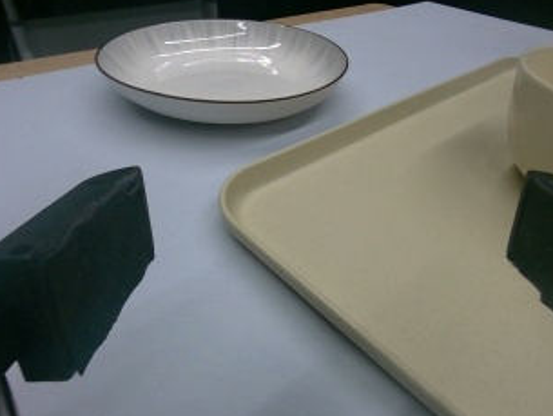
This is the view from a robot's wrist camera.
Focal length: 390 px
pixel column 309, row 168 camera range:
22.9 cm
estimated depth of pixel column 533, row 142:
18.7 cm
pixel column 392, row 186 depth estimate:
21.8 cm
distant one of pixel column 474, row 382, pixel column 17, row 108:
Pixel column 17, row 108
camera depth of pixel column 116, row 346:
13.9 cm
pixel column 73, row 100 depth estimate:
29.4 cm
